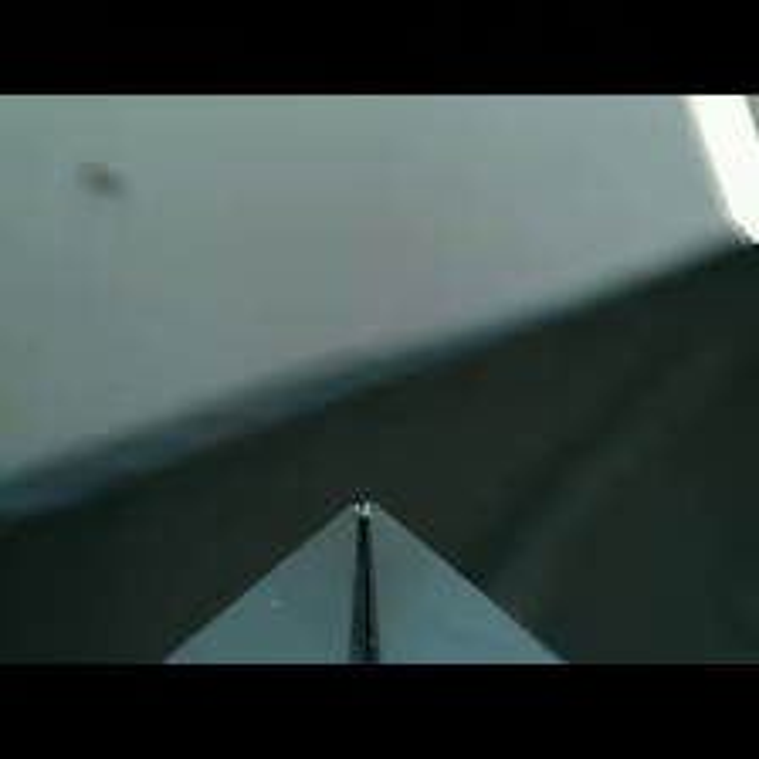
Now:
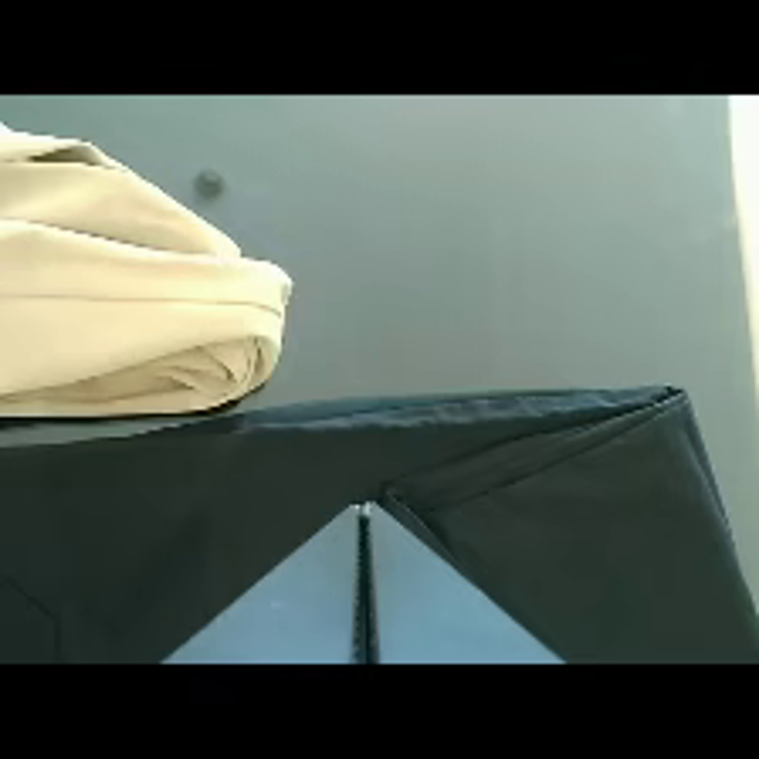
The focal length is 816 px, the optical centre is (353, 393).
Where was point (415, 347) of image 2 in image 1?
[111, 377]
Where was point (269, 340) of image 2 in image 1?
out of view
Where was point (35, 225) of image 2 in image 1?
out of view
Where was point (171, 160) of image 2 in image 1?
out of view
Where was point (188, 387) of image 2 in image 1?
out of view
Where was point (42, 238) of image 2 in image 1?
out of view
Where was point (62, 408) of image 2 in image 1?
out of view
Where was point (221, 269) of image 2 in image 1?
out of view
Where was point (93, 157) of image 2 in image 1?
out of view
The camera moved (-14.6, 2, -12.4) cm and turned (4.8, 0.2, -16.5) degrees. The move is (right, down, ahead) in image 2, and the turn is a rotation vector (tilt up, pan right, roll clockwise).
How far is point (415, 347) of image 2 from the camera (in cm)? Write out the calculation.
In image 1: (111, 377)
Lens distortion: small
Corrected for the turn = (111, 377) rotated by (-4.8, -0.2, 16.5) degrees = (113, 376)
Shift in x = 113 - 415 = -302 px
Pixels from centre = 113 - 353 = -240 px
Depth = (focal length * move right - pixels from centre * move ahead) / shift = (816 * (-14.6) - (-240) * (-12.4)) / (-302) = (-11913.6 - 2976) / (-302) = -14889.6 / (-302) = 49.3 cm
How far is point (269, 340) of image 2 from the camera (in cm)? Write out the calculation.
In image 1: out of view, so can't triangulate
Estimated depth ~ 43.5 cm
